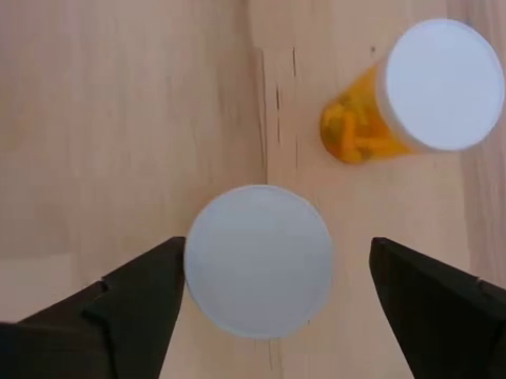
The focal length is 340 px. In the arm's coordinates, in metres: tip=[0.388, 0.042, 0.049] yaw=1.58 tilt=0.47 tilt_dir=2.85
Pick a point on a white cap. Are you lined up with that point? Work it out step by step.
White cap: at (258, 246)
Where the gripper would land: (284, 248)
Gap right in the picture ≈ -0.010 m
Gap up in the picture ≈ 0.001 m
Picture right, in the arm's axes = (cos(yaw), sin(yaw)) = (cos(1.58), sin(1.58)) = (-0.009, 1.000)
Picture up, in the arm's axes = (-sin(yaw), cos(yaw)) = (-1.000, -0.009)
Move = gap right * picture right + gap up * picture up = -0.010 * (-0.009, 1.000) + 0.001 * (-1.000, -0.009) = (-0.001, -0.010) m
Target = tip + move = (0.388, 0.042) + (-0.001, -0.010) = (0.387, 0.032) m
Length of the move = sqrt((-0.001)^2 + (-0.010)^2) = 0.010 m
Lined up (within 0.02 m)? 0.010 < 0.02, so yes
